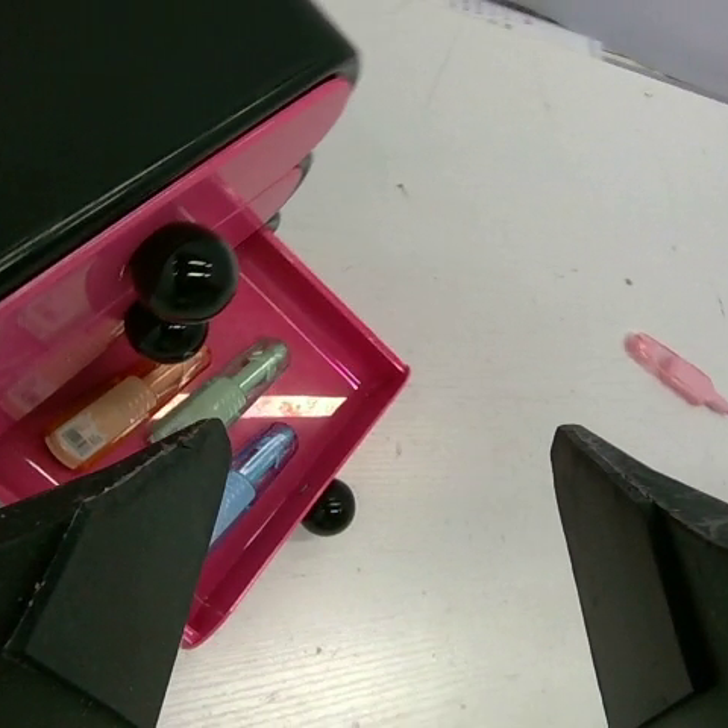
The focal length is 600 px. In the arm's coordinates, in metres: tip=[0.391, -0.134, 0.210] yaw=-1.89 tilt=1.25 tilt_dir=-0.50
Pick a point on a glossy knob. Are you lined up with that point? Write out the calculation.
Glossy knob: at (326, 519)
Spot straight below the gripper: (243, 498)
Offset right in the image ≈ 0.041 m
Offset up in the image ≈ -0.009 m
Image right, in the arm's axes = (cos(yaw), sin(yaw)) = (cos(-1.89), sin(-1.89)) = (-0.314, -0.949)
Image up, in the arm's axes = (-sin(yaw), cos(yaw)) = (0.949, -0.314)
Move = offset right * image right + offset up * image up = 0.041 * (-0.314, -0.949) + (-0.009) * (0.949, -0.314) = (-0.021, -0.036) m
Goal = tip + move = (0.391, -0.134) + (-0.021, -0.036) = (0.370, -0.170) m
Distance to move = sqrt((-0.021)^2 + (-0.036)^2) = 0.042 m
Lined up (within 0.02 m)? 0.042 >= 0.02, so no
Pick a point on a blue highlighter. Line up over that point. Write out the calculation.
Blue highlighter: at (260, 461)
Spot straight below the gripper: (243, 498)
Offset right in the image ≈ 0.006 m
Offset up in the image ≈ 0.019 m
Image right, in the arm's axes = (cos(yaw), sin(yaw)) = (cos(-1.89), sin(-1.89)) = (-0.314, -0.949)
Image up, in the arm's axes = (-sin(yaw), cos(yaw)) = (0.949, -0.314)
Move = offset right * image right + offset up * image up = 0.006 * (-0.314, -0.949) + 0.019 * (0.949, -0.314) = (0.016, -0.012) m
Goal = tip + move = (0.391, -0.134) + (0.016, -0.012) = (0.407, -0.146) m
Distance to move = sqrt(0.016^2 + (-0.012)^2) = 0.02000 m
Lined up before moving (within 0.02 m)? 0.02000 >= 0.02, so no
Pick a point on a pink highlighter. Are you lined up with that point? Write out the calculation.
Pink highlighter: at (648, 352)
Spot straight below the gripper: (243, 498)
Offset right in the image ≈ 0.303 m
Offset up in the image ≈ 0.128 m
Image right, in the arm's axes = (cos(yaw), sin(yaw)) = (cos(-1.89), sin(-1.89)) = (-0.314, -0.949)
Image up, in the arm's axes = (-sin(yaw), cos(yaw)) = (0.949, -0.314)
Move = offset right * image right + offset up * image up = 0.303 * (-0.314, -0.949) + 0.128 * (0.949, -0.314) = (0.026, -0.328) m
Goal = tip + move = (0.391, -0.134) + (0.026, -0.328) = (0.417, -0.462) m
Distance to move = sqrt(0.026^2 + (-0.328)^2) = 0.329 m
Lined up (within 0.02 m)? 0.329 >= 0.02, so no
